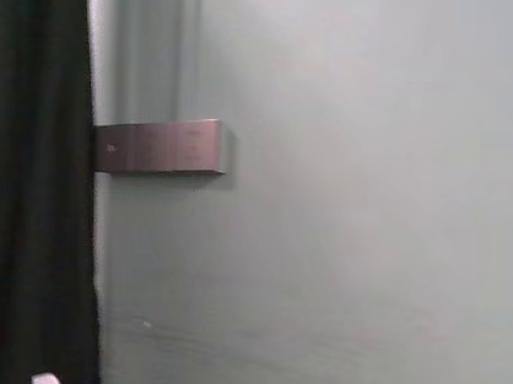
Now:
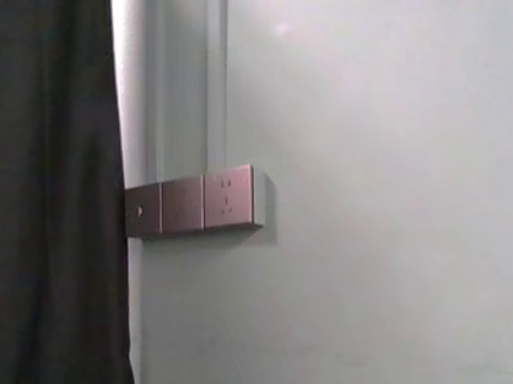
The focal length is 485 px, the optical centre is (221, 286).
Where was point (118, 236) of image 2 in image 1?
[87, 168]
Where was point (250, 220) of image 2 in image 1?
[215, 168]
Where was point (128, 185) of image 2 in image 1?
[99, 123]
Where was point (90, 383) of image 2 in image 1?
[60, 303]
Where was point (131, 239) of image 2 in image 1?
[100, 174]
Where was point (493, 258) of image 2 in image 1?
[408, 219]
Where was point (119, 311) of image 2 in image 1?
[88, 240]
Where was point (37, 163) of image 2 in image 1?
[14, 95]
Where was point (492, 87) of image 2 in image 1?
[424, 79]
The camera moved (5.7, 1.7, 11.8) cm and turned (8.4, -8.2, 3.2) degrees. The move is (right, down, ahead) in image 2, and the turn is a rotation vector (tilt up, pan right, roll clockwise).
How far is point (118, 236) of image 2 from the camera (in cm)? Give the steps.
Same point in image 1: (87, 168)
Lens distortion: small
Without the rotation = (87, 168) rotated by (-8.4, 8.2, -3.2) degrees = (158, 249)
Disparity in x = 158 − 118 = 40 px
Pixels from centre = 158 − 221 = -63 px
Depth = (focal length × move right − pixels from centre × move ahead) / disparity = (485 × 5.7 − (-63) × 11.8) / 40 = (2764.5 − (-743.4)) / 40 = 3507.9 / 40 = 87.7 cm
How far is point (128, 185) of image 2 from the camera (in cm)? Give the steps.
Same point in image 1: (99, 123)
Lens distortion: small
Without the rotation = (99, 123) rotated by (-8.4, 8.2, -3.2) degrees = (167, 207)
Disparity in x = 167 − 128 = 39 px
Pixels from centre = 167 − 221 = -54 px
Depth = (focal length × move right − pixels from centre × move ahead) / disparity = (485 × 5.7 − (-54) × 11.8) / 39 = (2764.5 − (-637.2)) / 39 = 3401.7 / 39 = 87.2 cm
